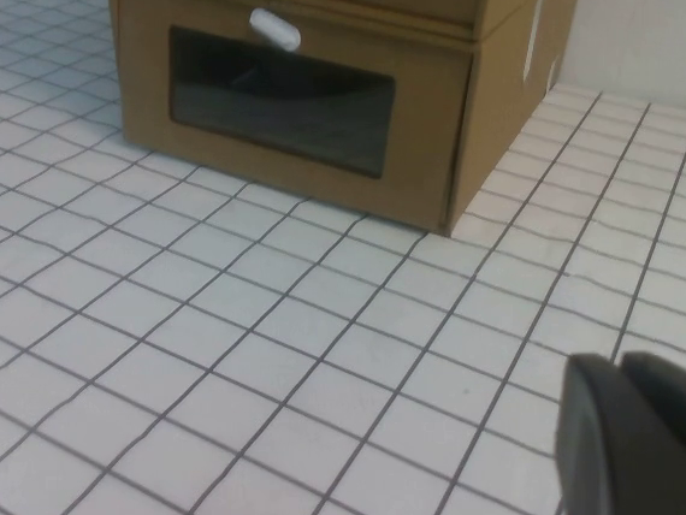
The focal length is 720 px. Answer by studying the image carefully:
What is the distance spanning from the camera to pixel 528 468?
355 millimetres

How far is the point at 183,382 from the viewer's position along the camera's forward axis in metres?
0.39

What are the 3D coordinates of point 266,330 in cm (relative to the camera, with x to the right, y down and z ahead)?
(-4.5, 4.3, 42.8)

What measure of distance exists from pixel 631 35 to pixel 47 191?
1.823 feet

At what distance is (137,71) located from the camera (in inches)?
22.18

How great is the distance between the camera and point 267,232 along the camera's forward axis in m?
0.51

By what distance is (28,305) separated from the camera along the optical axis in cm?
43.8

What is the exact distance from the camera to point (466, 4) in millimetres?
432

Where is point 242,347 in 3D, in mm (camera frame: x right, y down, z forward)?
(-58, 52, 416)

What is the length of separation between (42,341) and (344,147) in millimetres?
236

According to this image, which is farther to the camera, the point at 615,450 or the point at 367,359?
the point at 367,359

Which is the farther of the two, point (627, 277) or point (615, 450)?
point (627, 277)

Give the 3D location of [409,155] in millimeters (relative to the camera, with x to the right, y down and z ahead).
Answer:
(45, -69, 494)

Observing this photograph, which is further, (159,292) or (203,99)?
(203,99)

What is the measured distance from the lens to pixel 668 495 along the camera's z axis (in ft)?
0.26

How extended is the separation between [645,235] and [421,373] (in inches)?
9.08

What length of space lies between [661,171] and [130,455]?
1.584ft

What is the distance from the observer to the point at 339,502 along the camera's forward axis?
334 mm

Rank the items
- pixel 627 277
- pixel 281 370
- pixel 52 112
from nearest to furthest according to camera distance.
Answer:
pixel 281 370 → pixel 627 277 → pixel 52 112

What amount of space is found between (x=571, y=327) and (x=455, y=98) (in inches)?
6.27

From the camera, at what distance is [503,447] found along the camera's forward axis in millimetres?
365

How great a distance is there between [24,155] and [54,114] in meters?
0.08

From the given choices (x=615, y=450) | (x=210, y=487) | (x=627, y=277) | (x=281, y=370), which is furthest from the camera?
(x=627, y=277)
